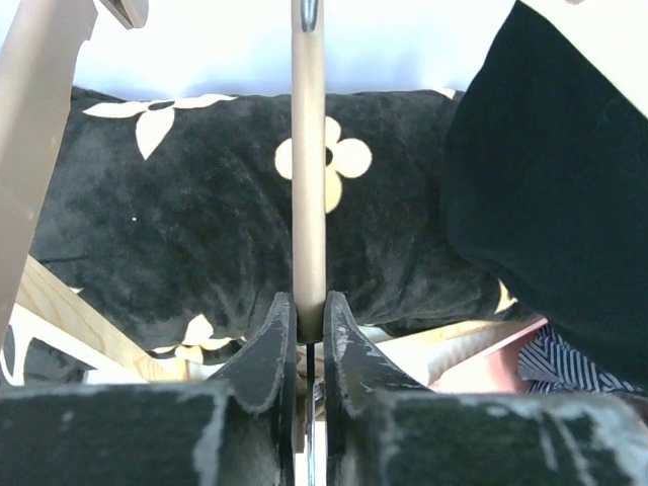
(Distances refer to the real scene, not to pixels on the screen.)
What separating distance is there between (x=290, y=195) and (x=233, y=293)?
111mm

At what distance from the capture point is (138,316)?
0.419 meters

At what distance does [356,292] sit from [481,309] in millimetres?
154

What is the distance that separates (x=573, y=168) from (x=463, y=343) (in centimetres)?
34.2

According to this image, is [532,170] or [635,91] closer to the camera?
[635,91]

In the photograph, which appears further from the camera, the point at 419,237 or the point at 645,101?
the point at 419,237

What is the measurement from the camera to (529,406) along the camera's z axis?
3.3cm

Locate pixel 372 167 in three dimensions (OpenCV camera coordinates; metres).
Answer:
(0.050, -0.079, 0.457)

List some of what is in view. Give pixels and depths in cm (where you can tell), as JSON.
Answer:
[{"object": "bare wooden hanger bar", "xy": [309, 182]}, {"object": "black underwear", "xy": [591, 203], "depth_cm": 28.2}]

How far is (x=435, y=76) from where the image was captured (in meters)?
0.582

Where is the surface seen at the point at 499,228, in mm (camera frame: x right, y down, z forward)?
(139, -12, 347)

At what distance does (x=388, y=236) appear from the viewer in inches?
17.91

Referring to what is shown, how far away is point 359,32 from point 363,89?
0.087m

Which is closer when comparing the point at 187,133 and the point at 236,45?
the point at 187,133

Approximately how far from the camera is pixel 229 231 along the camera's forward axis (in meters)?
0.419

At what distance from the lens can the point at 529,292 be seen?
375mm

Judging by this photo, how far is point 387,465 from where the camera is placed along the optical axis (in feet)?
0.103

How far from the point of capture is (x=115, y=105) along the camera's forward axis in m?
0.487
